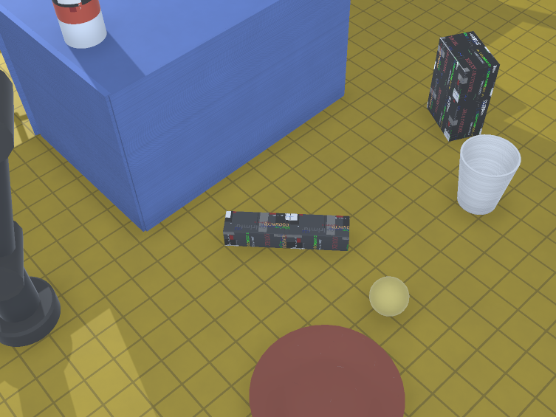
the box at (286, 230) camera range ... 105 cm
the cup at (489, 162) distance from viewpoint ... 111 cm
point (98, 187) z distance from camera ... 115 cm
the ball at (389, 296) distance to camera ... 95 cm
closer to viewer point (298, 115) vs point (3, 306) ... point (3, 306)
